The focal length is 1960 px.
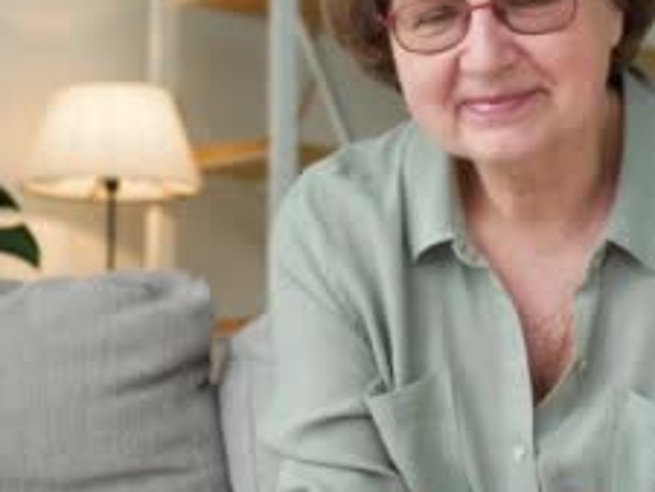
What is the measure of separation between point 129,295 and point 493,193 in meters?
0.60

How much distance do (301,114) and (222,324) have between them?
0.51m

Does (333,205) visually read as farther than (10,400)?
No

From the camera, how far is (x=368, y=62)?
1.44 meters

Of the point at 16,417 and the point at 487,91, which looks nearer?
the point at 487,91

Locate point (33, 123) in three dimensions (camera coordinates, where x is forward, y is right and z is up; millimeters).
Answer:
(3827, -573, 238)

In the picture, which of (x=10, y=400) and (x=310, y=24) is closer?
(x=10, y=400)

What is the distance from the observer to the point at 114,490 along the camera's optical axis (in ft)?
6.00

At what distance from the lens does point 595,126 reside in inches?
54.3

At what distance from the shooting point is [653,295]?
134cm

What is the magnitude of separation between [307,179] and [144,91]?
208 centimetres

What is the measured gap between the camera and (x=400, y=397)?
133cm

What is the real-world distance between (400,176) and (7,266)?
2342 millimetres

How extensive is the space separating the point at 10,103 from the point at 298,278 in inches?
97.5

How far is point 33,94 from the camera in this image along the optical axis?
3.82 meters

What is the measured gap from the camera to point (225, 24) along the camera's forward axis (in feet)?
13.5

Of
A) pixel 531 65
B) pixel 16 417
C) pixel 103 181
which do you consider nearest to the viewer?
pixel 531 65

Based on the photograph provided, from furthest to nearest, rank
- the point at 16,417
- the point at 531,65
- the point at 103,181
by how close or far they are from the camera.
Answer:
the point at 103,181
the point at 16,417
the point at 531,65

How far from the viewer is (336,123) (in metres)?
3.89

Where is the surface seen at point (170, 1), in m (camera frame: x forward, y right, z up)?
(3.91, -0.31, 0.49)

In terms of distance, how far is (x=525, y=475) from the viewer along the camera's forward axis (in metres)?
1.31

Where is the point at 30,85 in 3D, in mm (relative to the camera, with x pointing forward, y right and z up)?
(3817, -577, 311)

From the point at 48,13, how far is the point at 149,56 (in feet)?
0.76
